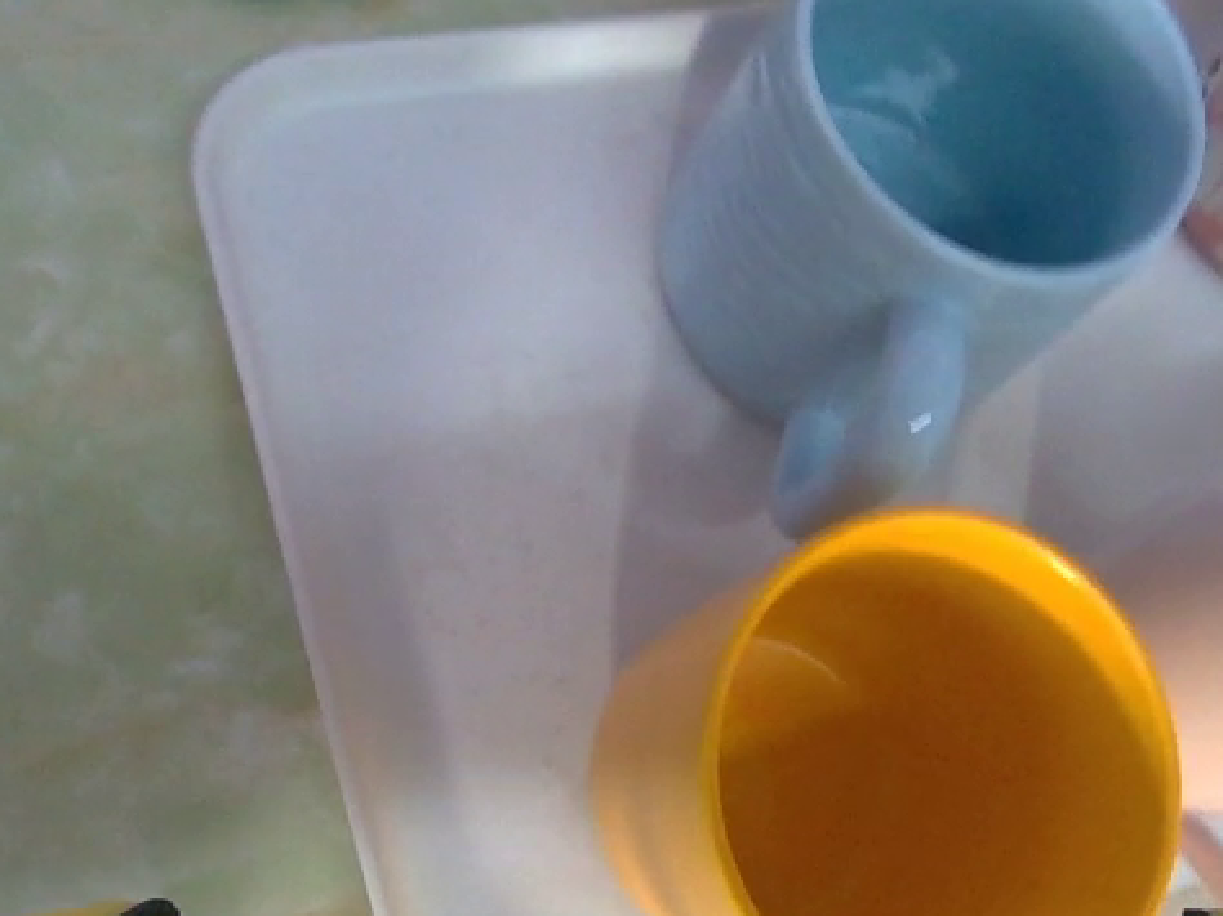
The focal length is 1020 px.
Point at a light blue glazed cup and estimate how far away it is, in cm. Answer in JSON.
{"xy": [950, 145], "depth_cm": 27.3}
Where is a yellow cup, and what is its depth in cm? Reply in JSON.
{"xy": [886, 772], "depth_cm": 22.9}
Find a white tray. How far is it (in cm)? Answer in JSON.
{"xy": [509, 481], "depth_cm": 24.5}
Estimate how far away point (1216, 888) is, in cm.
22.4
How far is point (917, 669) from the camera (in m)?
0.210
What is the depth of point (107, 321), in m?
0.232
